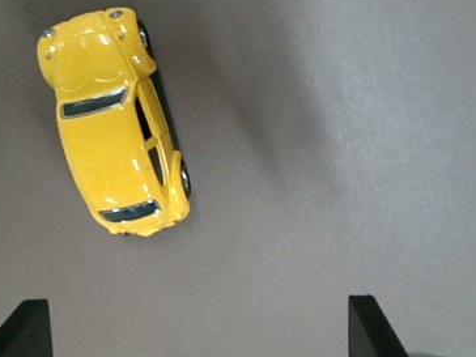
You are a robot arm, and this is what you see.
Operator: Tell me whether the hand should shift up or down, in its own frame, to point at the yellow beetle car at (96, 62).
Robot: up
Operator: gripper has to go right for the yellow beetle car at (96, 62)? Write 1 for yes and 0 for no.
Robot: 0
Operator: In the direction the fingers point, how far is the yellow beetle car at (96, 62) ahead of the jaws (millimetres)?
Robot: around 54 millimetres
